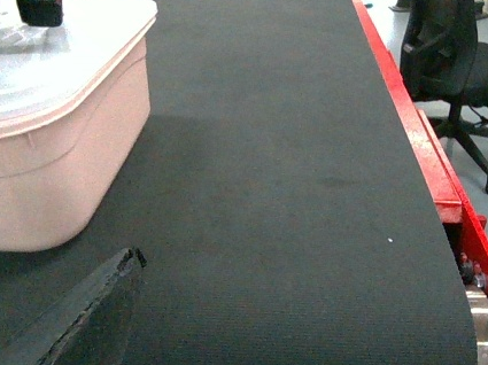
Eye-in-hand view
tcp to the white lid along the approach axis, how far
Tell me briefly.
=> Close to 252 millimeters.
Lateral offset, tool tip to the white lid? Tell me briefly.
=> My estimate is 213 millimeters left.
